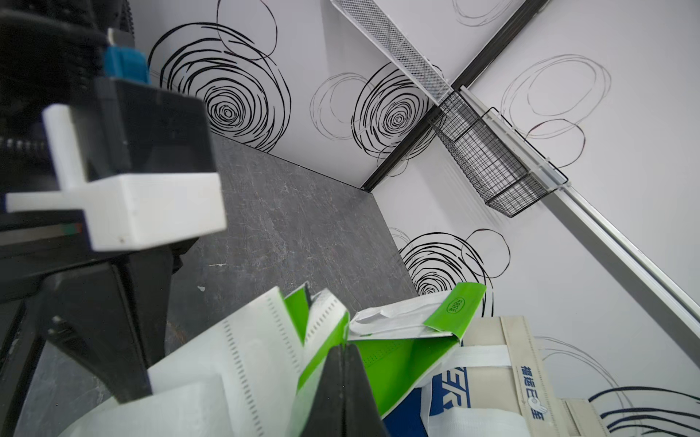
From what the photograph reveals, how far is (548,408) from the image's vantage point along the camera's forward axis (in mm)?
257

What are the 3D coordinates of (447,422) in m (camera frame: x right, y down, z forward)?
(0.112, 0.205, 0.262)

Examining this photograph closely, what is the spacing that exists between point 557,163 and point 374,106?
1.558 feet

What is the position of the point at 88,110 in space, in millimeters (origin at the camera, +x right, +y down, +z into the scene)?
(-70, -27, 67)

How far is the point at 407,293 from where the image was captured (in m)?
0.681

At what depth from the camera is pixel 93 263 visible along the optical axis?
0.110m

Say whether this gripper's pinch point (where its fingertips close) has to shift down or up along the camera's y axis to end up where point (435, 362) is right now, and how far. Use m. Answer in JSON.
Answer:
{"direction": "down", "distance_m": 0.065}

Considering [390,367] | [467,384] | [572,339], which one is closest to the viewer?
[390,367]

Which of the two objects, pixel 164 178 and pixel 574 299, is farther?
pixel 574 299

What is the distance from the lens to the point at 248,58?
54.8 centimetres

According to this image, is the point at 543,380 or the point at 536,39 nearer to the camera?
the point at 543,380

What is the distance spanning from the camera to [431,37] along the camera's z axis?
62.8 centimetres

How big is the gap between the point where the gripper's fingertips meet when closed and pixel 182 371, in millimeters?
83

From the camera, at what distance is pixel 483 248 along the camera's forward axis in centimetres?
65.6

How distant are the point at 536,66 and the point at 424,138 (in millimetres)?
323

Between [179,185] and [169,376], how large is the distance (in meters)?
0.098

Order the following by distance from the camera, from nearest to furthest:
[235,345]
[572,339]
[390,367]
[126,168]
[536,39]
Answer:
[126,168] < [235,345] < [390,367] < [572,339] < [536,39]

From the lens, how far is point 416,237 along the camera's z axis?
79.9cm

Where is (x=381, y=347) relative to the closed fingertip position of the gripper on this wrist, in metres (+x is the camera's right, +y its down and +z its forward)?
(0.043, 0.088, 0.185)

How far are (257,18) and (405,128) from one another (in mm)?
514

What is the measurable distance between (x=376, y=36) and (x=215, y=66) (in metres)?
0.356

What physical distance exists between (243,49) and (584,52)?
2.529ft

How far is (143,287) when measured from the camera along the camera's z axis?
0.402 ft

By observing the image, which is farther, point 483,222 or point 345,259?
point 483,222

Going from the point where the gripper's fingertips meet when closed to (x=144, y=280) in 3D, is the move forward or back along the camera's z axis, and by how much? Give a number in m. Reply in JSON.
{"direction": "forward", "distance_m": 0.028}

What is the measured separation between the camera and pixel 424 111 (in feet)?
2.622

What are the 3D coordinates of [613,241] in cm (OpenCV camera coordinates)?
(50.1, 4.2, 45.3)
